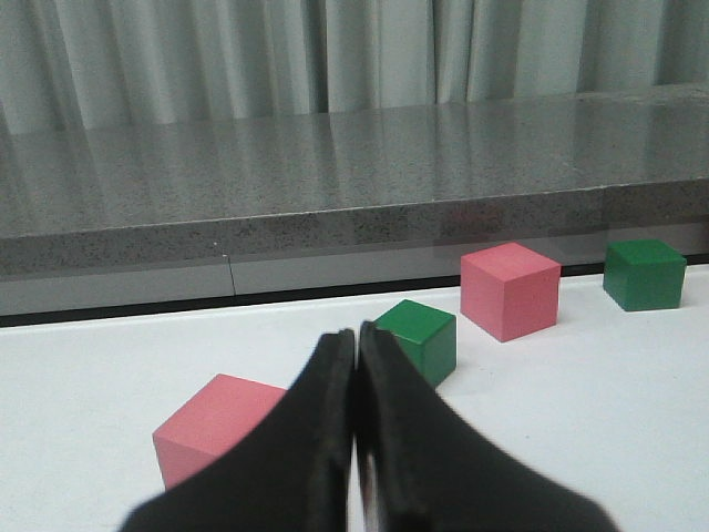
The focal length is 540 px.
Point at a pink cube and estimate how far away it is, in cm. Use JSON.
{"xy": [507, 282], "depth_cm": 44.3}
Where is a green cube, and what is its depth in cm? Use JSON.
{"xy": [644, 277], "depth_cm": 48.1}
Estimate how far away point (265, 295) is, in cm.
56.8
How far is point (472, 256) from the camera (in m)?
0.49
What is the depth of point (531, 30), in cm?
108.7
